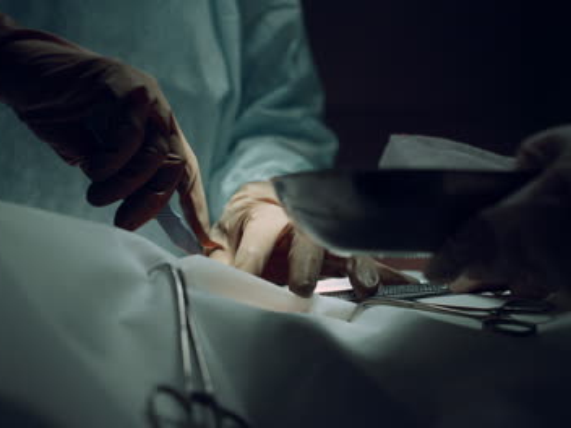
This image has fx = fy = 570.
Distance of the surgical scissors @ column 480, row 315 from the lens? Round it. 0.50m
